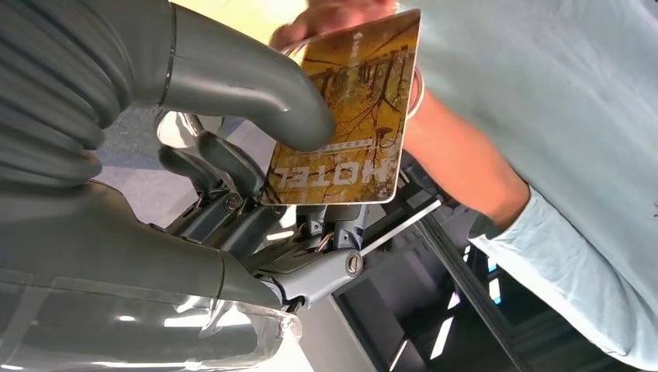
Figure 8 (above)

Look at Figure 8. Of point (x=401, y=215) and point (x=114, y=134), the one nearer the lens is point (x=401, y=215).
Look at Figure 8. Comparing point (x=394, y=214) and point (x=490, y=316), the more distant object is point (x=490, y=316).
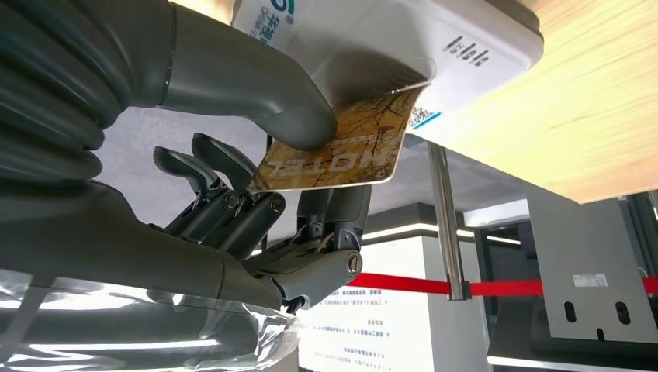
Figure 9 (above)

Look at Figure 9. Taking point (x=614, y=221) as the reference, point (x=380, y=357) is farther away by two hundred one centimetres.
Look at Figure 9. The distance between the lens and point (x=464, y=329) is two hundred ninety-one centimetres.
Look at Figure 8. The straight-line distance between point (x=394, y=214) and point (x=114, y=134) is one hundred twenty-five centimetres.
